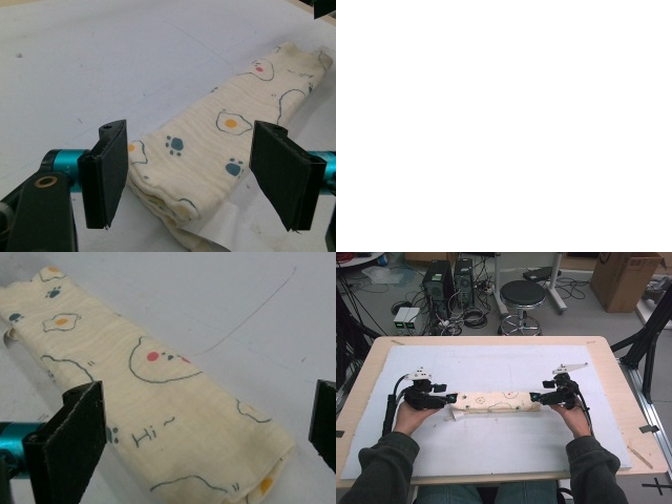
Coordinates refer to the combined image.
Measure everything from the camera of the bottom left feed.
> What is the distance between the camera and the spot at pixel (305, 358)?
Approximately 185 millimeters.
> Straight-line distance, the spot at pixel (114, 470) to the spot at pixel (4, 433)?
Just about 104 millimeters.
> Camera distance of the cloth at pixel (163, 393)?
169 millimeters.
